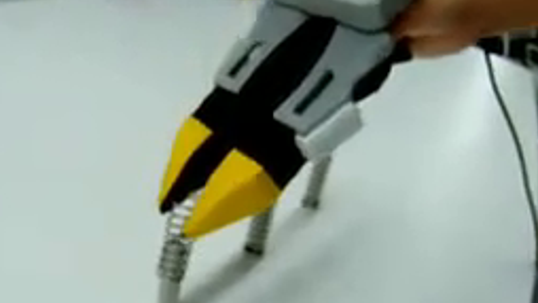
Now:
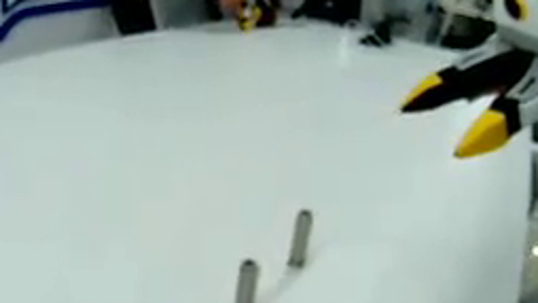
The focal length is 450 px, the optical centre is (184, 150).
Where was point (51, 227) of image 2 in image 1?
[46, 146]
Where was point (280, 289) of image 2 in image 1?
[292, 226]
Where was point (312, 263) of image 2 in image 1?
[325, 205]
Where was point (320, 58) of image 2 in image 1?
hidden
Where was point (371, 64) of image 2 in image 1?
hidden
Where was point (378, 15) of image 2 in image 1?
hidden
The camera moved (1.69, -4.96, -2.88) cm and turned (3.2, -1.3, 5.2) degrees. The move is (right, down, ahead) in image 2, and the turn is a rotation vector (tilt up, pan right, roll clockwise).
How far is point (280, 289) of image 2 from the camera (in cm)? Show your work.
In image 1: (292, 226)
Lens distortion: too large to triangulate
Estimated depth ~ 37.5 cm
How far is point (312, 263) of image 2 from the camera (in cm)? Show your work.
In image 1: (325, 205)
Lens distortion: too large to triangulate
Estimated depth ~ 40.6 cm
